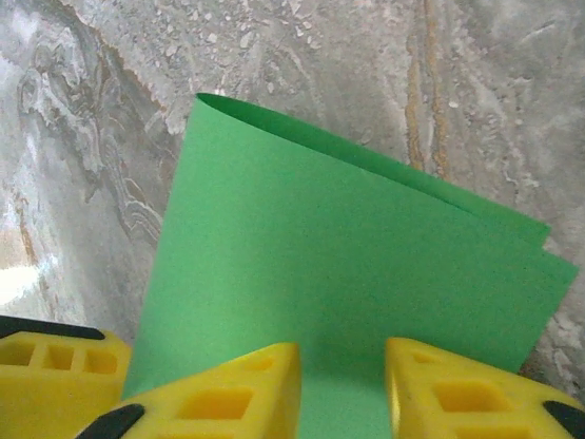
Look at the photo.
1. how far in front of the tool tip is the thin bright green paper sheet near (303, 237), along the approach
Close to 0.8 cm.
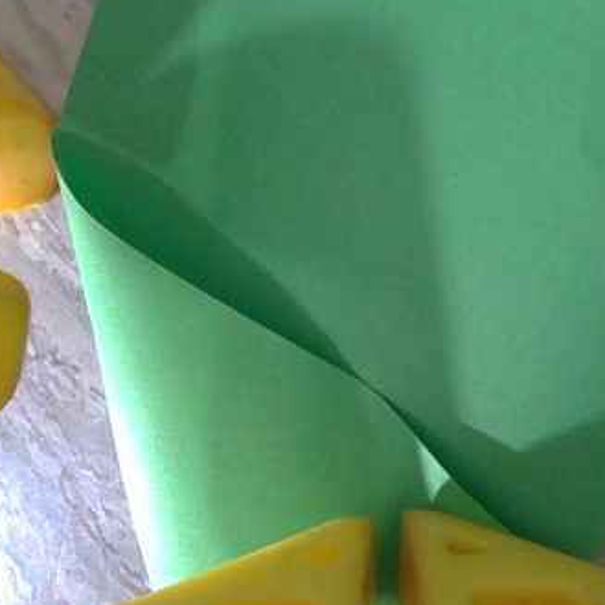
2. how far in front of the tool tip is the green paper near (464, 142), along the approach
Close to 1.3 cm.
